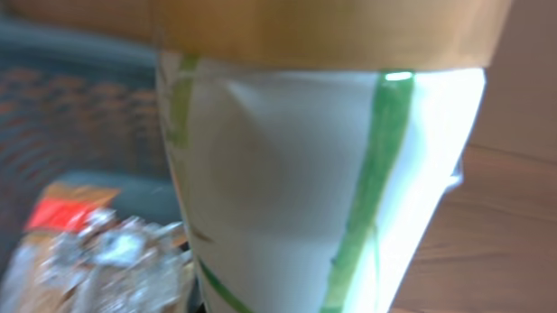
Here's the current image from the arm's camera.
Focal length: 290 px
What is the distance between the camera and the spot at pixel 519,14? 0.405 meters
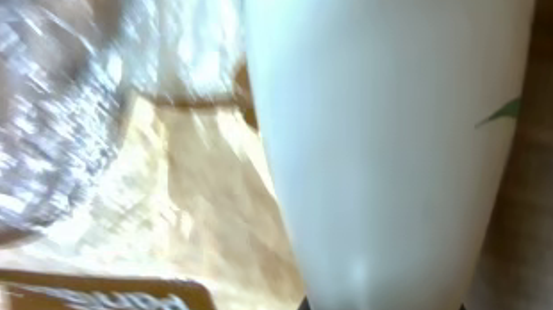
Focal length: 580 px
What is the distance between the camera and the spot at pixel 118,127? 0.194 meters
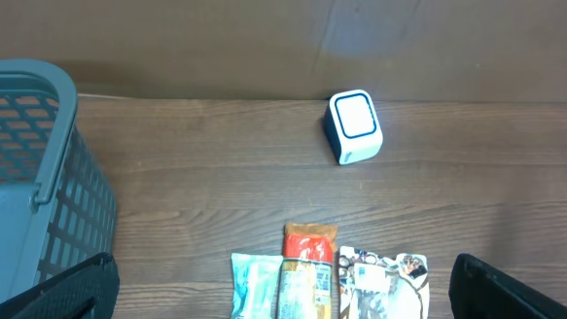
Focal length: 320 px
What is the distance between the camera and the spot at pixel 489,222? 0.620 meters
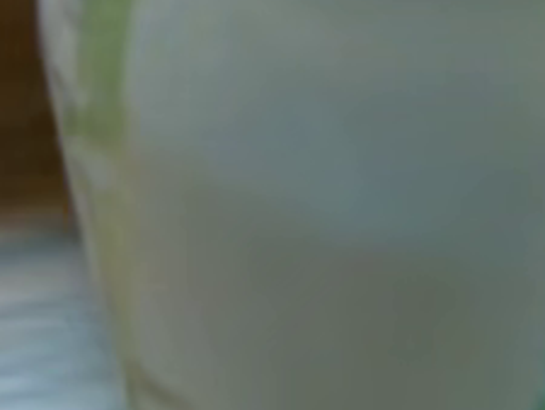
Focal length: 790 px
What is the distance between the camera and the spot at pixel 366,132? 0.120 meters
